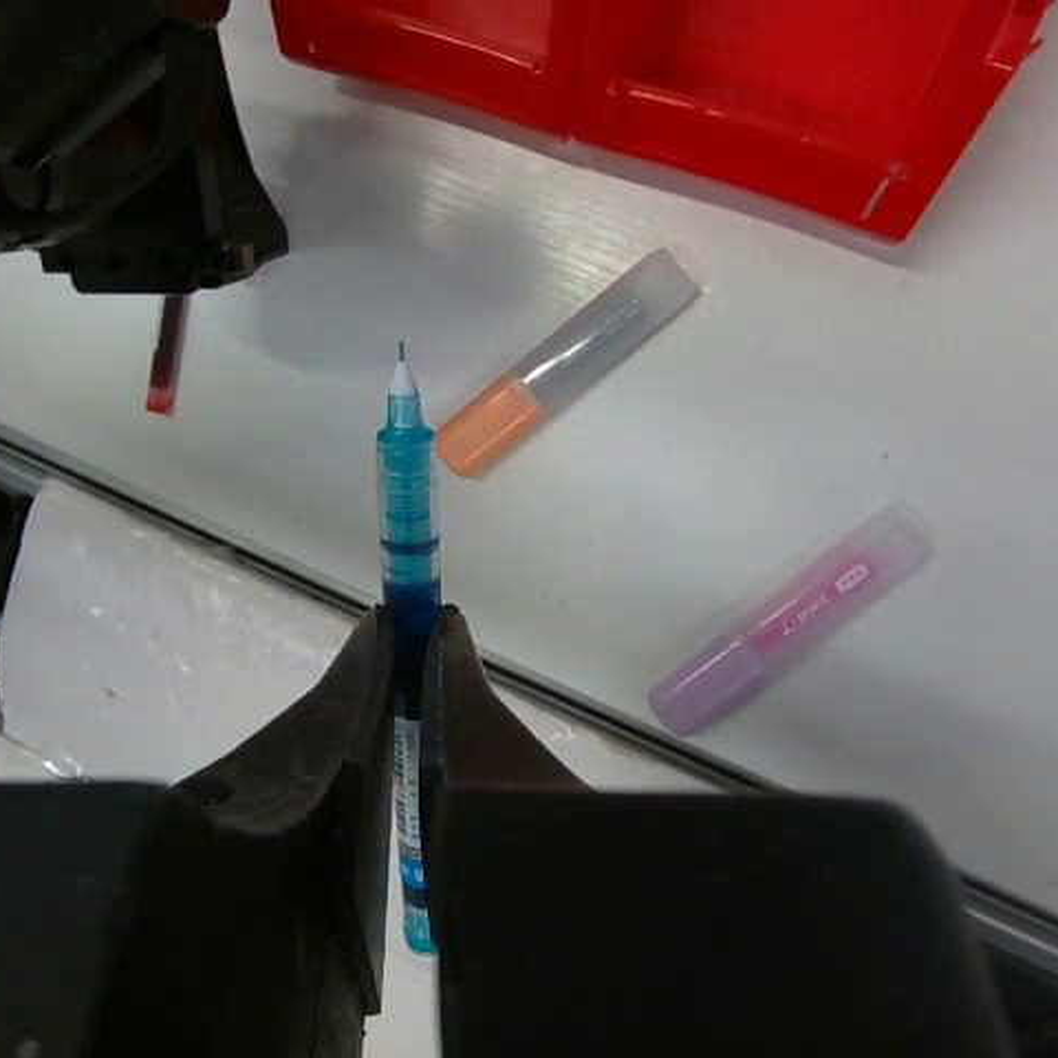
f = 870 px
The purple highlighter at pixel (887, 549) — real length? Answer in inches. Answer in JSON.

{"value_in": 4.7}

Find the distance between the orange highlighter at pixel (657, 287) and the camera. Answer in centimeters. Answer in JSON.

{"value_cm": 32.9}

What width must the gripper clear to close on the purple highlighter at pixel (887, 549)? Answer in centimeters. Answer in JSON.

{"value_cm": 2.4}

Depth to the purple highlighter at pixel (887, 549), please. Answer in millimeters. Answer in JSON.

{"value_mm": 320}

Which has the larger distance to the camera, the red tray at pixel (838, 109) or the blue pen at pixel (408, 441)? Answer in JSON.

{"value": "red tray"}

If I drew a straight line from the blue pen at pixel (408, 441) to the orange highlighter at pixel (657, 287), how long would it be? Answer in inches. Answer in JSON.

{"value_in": 9.1}

